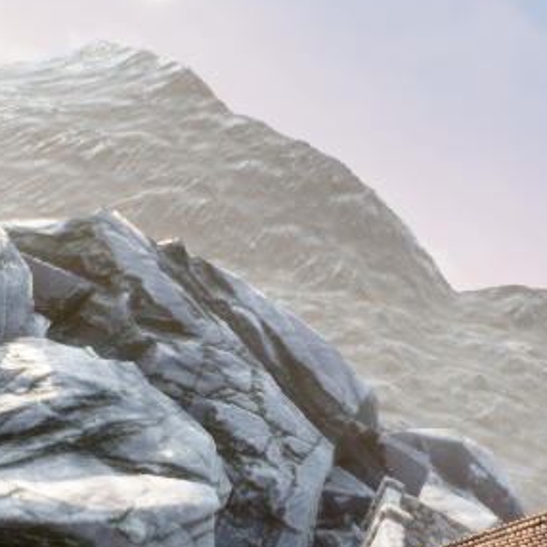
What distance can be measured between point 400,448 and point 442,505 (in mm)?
3533

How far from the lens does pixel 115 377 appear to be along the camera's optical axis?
1334cm

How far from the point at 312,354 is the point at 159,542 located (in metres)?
13.5

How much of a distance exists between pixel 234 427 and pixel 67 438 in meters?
6.06

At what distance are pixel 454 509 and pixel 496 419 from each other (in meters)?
47.0

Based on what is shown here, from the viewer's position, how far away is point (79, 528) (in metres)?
8.28

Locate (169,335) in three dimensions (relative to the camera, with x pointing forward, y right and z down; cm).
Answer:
(1792, -303, 195)

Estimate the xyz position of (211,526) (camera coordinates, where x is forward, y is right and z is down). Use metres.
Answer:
(10.33, -1.09, 4.51)

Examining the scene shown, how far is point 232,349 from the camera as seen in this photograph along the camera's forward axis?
62.7 feet

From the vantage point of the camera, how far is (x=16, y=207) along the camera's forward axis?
81.1 m

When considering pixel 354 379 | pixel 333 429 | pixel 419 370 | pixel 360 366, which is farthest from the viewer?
pixel 419 370

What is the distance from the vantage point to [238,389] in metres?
17.4

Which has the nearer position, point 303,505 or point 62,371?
point 62,371

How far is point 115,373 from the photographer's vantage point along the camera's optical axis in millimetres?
13635

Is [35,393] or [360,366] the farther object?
[360,366]

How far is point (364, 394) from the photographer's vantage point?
2256 centimetres

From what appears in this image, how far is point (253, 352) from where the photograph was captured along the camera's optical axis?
66.9 feet

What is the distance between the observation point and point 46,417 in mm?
10510

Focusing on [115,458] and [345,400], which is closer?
[115,458]

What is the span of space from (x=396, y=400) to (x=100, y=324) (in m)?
42.7

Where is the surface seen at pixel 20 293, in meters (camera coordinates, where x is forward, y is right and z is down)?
(13.78, -5.59, 0.56)

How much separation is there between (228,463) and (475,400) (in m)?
59.9

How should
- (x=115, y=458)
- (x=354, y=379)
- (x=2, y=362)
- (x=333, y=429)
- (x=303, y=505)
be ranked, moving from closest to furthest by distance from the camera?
(x=115, y=458), (x=2, y=362), (x=303, y=505), (x=333, y=429), (x=354, y=379)
